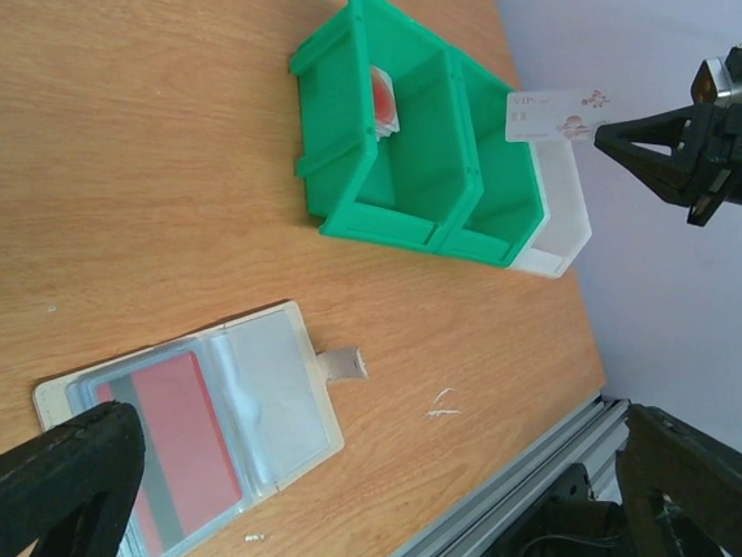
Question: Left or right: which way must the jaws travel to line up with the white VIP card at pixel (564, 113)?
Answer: Right.

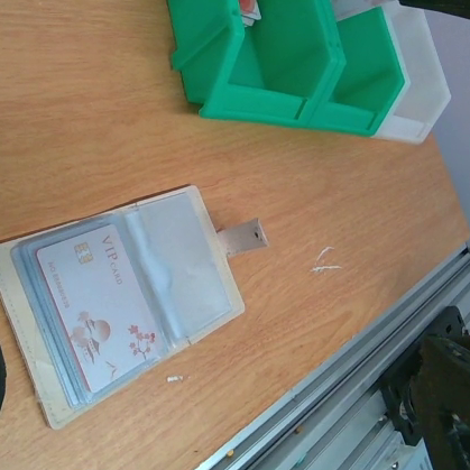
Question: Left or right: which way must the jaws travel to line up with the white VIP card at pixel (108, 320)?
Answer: Left.

